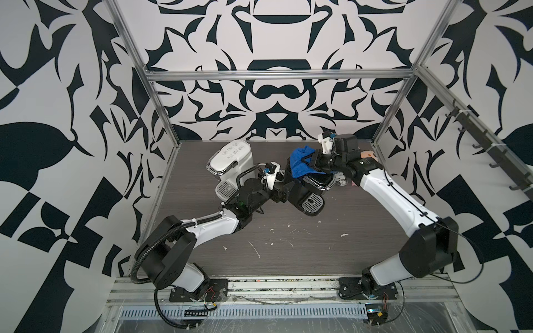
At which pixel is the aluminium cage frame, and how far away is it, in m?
(413, 73), 0.920 m
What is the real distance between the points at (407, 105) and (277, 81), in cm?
62.8
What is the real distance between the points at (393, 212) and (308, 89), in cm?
70.9
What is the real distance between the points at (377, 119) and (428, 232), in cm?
86.2
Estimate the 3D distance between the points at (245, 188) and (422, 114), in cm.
83.5
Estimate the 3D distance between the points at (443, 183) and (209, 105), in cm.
106.2
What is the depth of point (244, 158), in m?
0.861
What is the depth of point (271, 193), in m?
0.732
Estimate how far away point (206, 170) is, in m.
0.821
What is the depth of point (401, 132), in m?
1.047
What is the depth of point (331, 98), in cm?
105.8
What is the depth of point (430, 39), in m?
0.825
